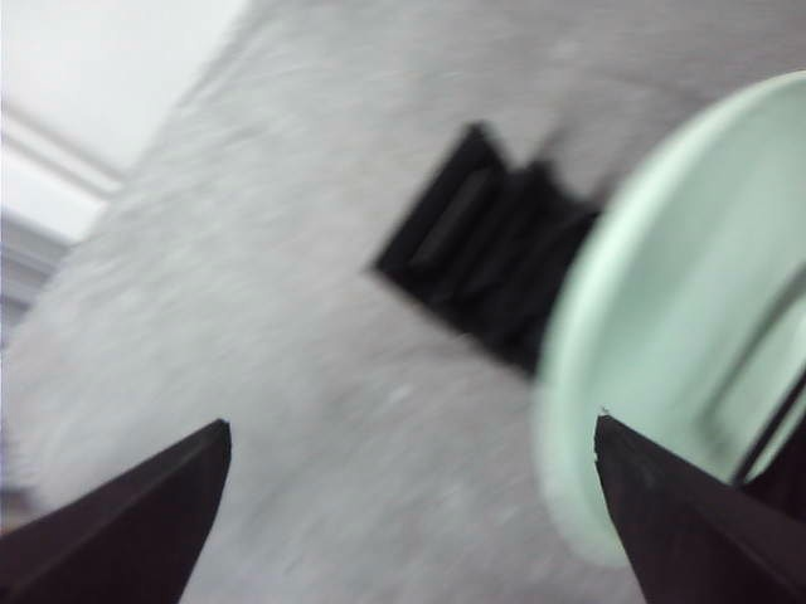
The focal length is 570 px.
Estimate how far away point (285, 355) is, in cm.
47.0
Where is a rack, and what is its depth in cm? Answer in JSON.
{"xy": [479, 252], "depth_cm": 36.2}
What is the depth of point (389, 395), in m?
0.410
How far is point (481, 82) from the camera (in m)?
0.472
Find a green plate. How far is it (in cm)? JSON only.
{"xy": [680, 327], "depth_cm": 23.0}
